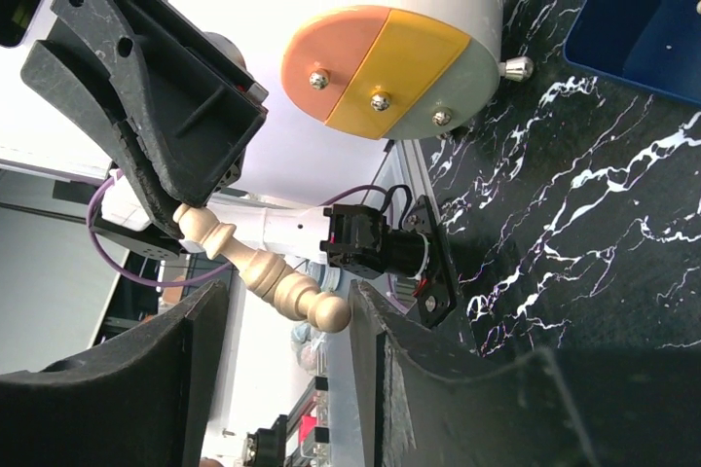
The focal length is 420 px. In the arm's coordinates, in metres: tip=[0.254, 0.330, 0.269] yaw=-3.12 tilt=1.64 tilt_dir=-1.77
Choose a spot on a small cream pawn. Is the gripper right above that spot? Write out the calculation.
Small cream pawn: at (287, 289)
Going straight down, the gripper lands at: (285, 287)
Offset right in the image: about 0.003 m
Offset up in the image: about -0.003 m
Image right, in the arm's axes = (cos(yaw), sin(yaw)) = (cos(-3.12), sin(-3.12)) = (-1.000, -0.022)
Image up, in the arm's axes = (-sin(yaw), cos(yaw)) = (0.022, -1.000)
Move = offset right * image right + offset up * image up = 0.003 * (-1.000, -0.022) + (-0.003) * (0.022, -1.000) = (-0.003, 0.003) m
Goal = tip + move = (0.254, 0.330) + (-0.003, 0.003) = (0.251, 0.333) m
Length of the move = sqrt((-0.003)^2 + 0.003^2) = 0.004 m
Lined up (within 0.02 m)? 0.004 < 0.02, so yes
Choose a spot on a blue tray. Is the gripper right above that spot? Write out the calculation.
Blue tray: at (641, 41)
Going straight down, the gripper lands at: (285, 287)
Offset right in the image: about 0.109 m
Offset up in the image: about 0.228 m
Image right, in the arm's axes = (cos(yaw), sin(yaw)) = (cos(-3.12), sin(-3.12)) = (-1.000, -0.022)
Image up, in the arm's axes = (-sin(yaw), cos(yaw)) = (0.022, -1.000)
Move = offset right * image right + offset up * image up = 0.109 * (-1.000, -0.022) + 0.228 * (0.022, -1.000) = (-0.104, -0.230) m
Goal = tip + move = (0.254, 0.330) + (-0.104, -0.230) = (0.150, 0.100) m
Length of the move = sqrt((-0.104)^2 + (-0.230)^2) = 0.252 m
Lined up (within 0.02 m)? 0.252 >= 0.02, so no
